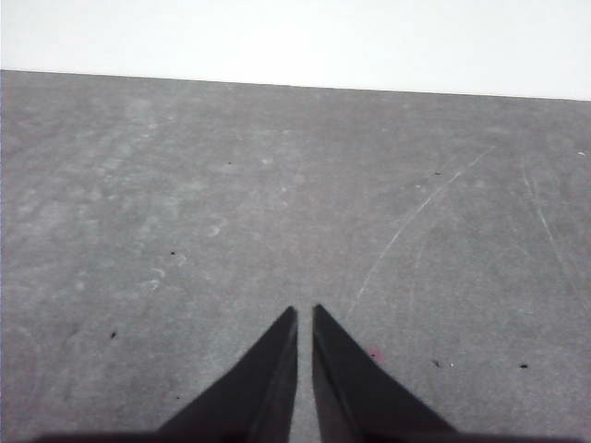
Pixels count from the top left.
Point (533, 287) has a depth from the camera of 12 in.
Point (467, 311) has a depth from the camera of 11 in.
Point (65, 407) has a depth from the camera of 9 in.
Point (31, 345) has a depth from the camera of 10 in.
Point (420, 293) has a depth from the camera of 12 in.
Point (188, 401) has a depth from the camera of 9 in.
